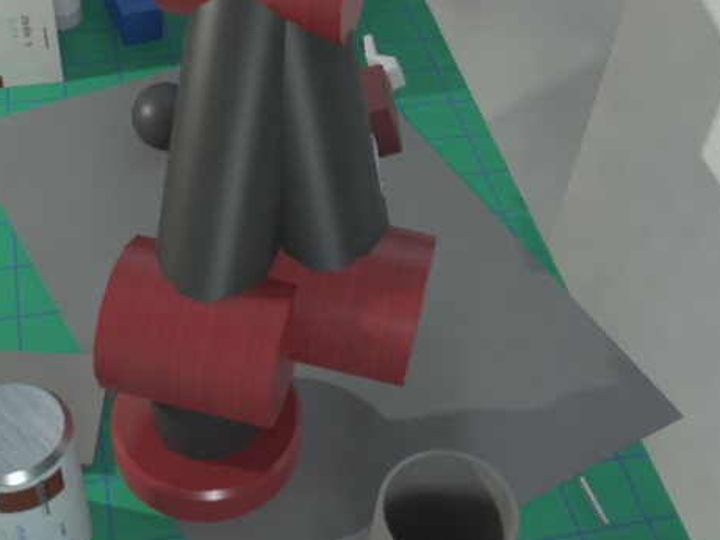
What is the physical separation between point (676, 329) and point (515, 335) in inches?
20.96

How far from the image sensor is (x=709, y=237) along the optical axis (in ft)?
3.88

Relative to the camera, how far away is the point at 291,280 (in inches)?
23.79

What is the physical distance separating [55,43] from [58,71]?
30 millimetres

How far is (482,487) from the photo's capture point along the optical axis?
617mm

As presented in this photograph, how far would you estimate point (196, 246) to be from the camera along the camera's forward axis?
583mm

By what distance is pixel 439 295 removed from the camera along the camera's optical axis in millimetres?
831

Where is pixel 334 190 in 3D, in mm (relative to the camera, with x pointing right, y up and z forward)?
(-14, 44, 589)

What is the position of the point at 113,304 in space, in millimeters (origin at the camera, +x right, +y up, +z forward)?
(-136, -19, 591)

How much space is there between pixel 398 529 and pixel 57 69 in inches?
20.99

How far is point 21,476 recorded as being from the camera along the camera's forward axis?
559 millimetres

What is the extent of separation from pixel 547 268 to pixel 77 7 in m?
0.51

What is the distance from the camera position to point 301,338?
0.61 m

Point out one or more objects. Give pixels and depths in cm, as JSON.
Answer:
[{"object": "can", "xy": [21, 482], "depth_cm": 55.9}, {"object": "mug", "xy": [440, 532], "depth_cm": 67.2}, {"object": "block", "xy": [132, 7], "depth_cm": 99.2}]

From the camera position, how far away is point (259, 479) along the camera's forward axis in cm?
66.8
